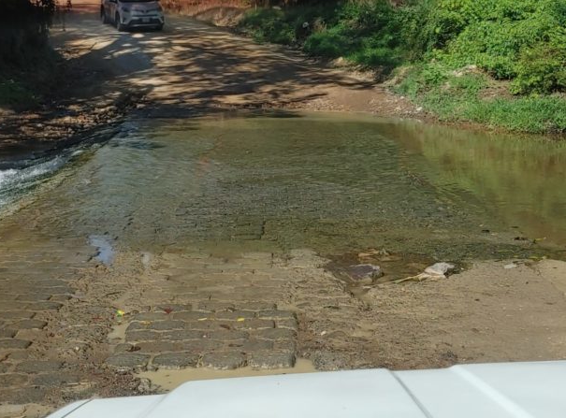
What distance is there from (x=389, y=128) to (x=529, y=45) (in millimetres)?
3741

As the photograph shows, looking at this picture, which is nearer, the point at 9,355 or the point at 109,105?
the point at 9,355

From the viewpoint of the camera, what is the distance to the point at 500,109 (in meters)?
14.9

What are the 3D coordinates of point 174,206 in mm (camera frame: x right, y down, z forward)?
(-1302, -33, 8971)

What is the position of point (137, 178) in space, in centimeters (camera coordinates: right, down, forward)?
(-202, -43, 1032)

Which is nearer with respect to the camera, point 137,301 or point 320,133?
point 137,301

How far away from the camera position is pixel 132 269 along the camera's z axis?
22.2 feet

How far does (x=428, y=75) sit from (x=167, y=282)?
12176 millimetres

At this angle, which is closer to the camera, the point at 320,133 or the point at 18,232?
the point at 18,232

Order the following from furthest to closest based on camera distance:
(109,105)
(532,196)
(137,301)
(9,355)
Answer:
(109,105), (532,196), (137,301), (9,355)

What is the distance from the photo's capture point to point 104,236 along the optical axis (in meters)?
7.79

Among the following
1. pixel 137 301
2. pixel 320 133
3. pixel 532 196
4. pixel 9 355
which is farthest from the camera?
pixel 320 133

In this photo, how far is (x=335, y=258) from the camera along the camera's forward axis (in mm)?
7178

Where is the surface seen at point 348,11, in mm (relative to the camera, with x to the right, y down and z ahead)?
(2092, -6351, 24314)

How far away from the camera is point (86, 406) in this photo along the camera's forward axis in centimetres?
242

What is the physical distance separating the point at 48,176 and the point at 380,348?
281 inches

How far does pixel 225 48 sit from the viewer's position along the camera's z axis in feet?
80.8

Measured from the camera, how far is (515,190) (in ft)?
33.4

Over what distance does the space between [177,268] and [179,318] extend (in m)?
1.18

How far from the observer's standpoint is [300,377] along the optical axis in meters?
2.49

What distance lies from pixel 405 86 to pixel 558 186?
7630 mm

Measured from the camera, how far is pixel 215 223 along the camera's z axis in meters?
8.32

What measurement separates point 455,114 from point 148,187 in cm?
781
